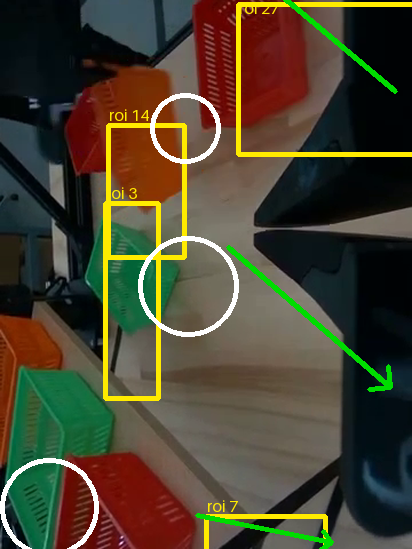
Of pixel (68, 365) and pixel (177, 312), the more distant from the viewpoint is pixel (177, 312).
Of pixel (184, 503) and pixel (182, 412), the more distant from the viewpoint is pixel (182, 412).
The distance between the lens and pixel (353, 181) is 65 millimeters.
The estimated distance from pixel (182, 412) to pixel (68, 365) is 174 millimeters.
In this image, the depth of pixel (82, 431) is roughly 334 millimeters.
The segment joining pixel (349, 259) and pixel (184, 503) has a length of 295 millimeters.
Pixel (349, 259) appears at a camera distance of 56 millimeters.
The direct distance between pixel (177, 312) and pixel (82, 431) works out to 219 millimeters.
